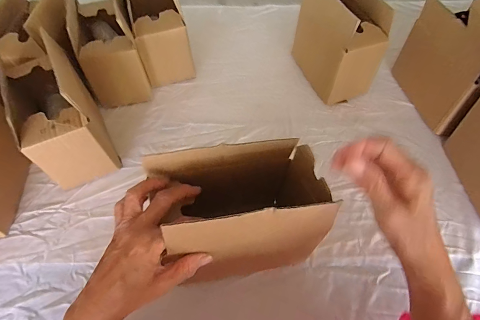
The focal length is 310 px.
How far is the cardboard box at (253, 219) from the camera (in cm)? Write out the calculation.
Endpoints: (162, 231), (340, 202)
Real size ≈ 20.3 cm
Size in the image = √((340 − 162)² + (231 − 202)²) = 180 px
Depth = focal length × real size ÷ size in the image = 310 × 20.3 ÷ 180 = 35.0 cm
